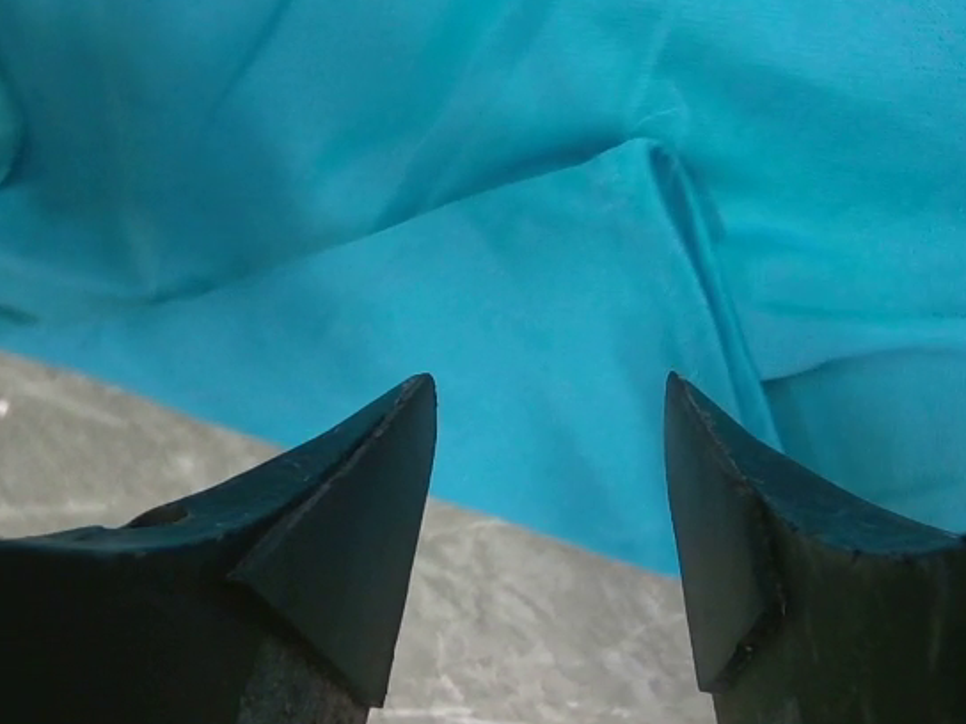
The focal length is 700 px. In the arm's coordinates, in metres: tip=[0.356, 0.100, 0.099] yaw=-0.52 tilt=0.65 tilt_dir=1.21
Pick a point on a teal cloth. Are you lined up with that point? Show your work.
Teal cloth: pixel (554, 146)
Spot straight below the gripper: (587, 303)
Gap right in the image ~ -0.009 m
Gap up in the image ~ 0.050 m
Image right, in the arm's axes = (cos(yaw), sin(yaw)) = (cos(-0.52), sin(-0.52)) = (0.868, -0.497)
Image up, in the arm's axes = (-sin(yaw), cos(yaw)) = (0.497, 0.868)
Move = gap right * image right + gap up * image up = -0.009 * (0.868, -0.497) + 0.050 * (0.497, 0.868) = (0.017, 0.048) m
Goal = tip + move = (0.356, 0.100) + (0.017, 0.048) = (0.373, 0.148) m
Length of the move = sqrt(0.017**2 + 0.048**2) = 0.051 m
Lined up (within 0.02 m)? 0.051 >= 0.02, so no
